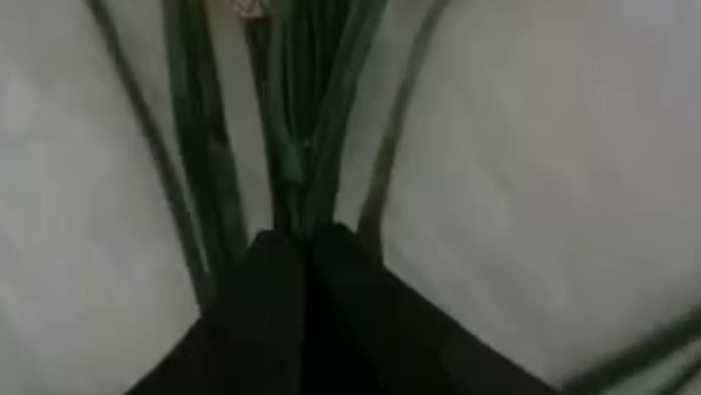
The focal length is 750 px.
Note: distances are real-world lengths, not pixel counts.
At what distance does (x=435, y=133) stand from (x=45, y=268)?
6.1cm

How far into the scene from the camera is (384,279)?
9.0 cm

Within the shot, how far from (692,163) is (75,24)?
0.309 feet

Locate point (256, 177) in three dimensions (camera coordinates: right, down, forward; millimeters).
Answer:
(-14, -3, 113)

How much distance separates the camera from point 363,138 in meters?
0.114

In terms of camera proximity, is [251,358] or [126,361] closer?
[251,358]

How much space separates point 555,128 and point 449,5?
0.080ft

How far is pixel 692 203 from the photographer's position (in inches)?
4.31

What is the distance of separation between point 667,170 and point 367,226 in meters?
0.041

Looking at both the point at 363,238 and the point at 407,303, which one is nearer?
the point at 407,303

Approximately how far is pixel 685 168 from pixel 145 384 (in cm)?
8.1

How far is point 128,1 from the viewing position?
0.118 meters

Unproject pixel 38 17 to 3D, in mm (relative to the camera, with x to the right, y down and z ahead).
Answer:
(-51, -29, 116)

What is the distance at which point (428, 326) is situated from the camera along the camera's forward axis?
0.257 ft

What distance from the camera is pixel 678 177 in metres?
0.110

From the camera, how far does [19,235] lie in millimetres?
109

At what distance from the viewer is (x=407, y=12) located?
11.8 centimetres

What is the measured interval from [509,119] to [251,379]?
63 millimetres

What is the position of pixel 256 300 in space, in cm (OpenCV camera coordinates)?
(-1.0, 1.1, 8.1)

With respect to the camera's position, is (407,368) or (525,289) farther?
(525,289)

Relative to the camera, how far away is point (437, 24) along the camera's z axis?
0.382 feet
